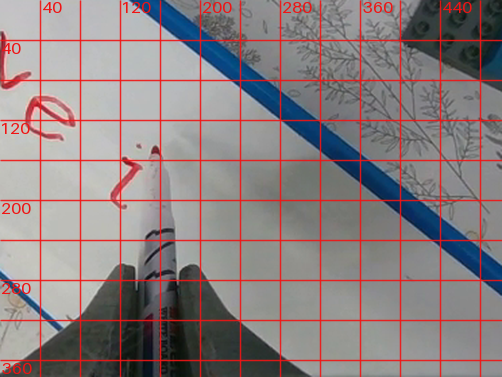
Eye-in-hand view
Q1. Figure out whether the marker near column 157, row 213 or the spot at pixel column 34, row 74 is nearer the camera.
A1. the marker near column 157, row 213

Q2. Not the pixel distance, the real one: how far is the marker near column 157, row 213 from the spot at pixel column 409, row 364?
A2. 111 millimetres

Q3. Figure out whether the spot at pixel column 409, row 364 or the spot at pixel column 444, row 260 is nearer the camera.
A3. the spot at pixel column 444, row 260

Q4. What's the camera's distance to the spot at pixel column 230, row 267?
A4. 227 millimetres

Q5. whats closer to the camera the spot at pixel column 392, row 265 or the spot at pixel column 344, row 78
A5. the spot at pixel column 392, row 265

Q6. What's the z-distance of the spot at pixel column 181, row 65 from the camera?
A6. 186 millimetres

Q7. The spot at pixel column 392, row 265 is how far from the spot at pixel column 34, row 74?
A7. 149 millimetres

